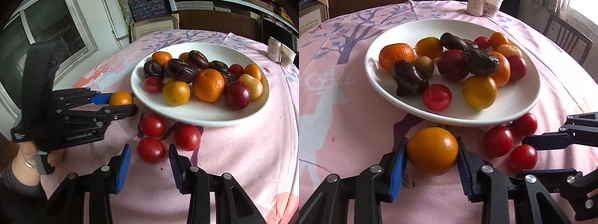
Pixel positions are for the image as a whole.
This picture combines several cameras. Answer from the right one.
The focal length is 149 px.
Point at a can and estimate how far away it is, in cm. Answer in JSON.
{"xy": [475, 4], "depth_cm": 42.1}
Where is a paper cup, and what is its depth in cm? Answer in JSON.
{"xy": [492, 6], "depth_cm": 42.6}
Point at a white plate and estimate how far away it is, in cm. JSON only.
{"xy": [481, 122], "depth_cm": 11.6}
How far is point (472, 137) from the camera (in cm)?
14.6
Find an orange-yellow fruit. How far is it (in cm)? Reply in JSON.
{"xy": [432, 151], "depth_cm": 9.5}
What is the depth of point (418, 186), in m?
0.112
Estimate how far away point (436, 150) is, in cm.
9.5
